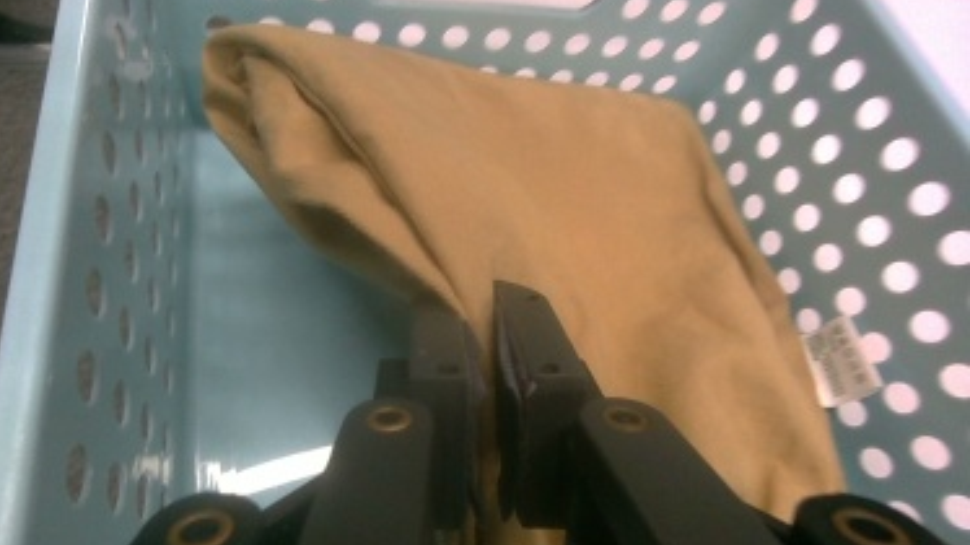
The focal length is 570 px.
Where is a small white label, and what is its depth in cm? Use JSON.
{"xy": [846, 375], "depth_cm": 17.1}
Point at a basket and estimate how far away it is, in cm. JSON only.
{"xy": [193, 341], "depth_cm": 16.5}
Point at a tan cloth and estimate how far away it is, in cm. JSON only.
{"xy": [462, 177], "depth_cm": 13.2}
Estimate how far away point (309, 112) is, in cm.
12.6
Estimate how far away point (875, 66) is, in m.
0.16
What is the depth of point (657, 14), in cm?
19.4
